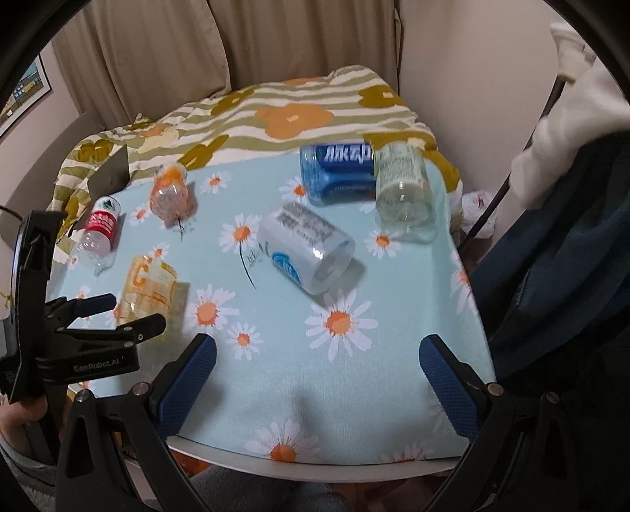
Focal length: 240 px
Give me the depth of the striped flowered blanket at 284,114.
0.790 meters.
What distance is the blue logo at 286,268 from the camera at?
0.206 meters.
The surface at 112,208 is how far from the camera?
0.305 meters.
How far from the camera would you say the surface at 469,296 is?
0.156 meters.
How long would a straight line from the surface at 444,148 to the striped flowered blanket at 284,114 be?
0.659 meters.
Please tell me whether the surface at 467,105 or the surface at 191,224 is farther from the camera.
The surface at 467,105.
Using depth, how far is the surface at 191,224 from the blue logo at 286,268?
0.186 meters.
